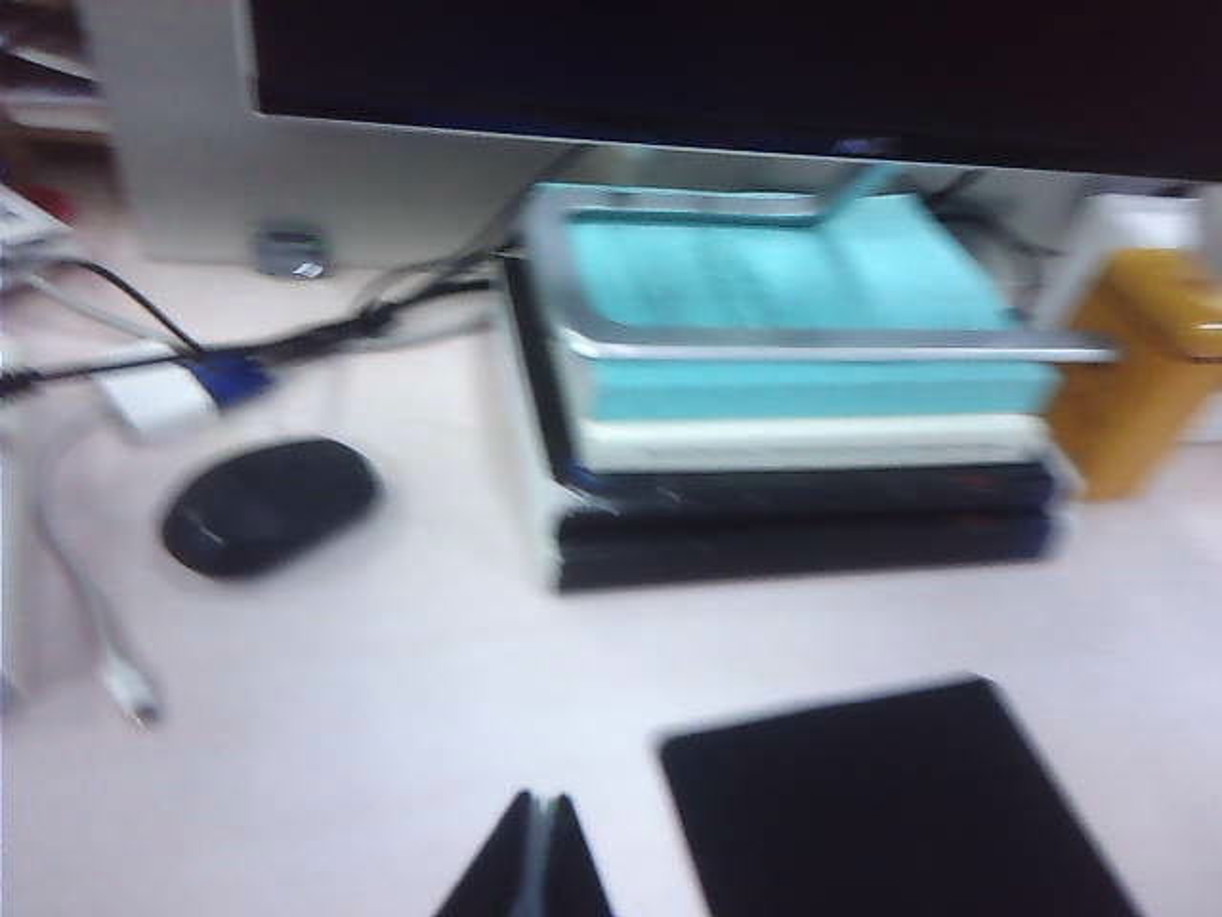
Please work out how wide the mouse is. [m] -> 0.058 metres
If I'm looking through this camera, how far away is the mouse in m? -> 0.392 metres
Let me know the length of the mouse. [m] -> 0.095 metres
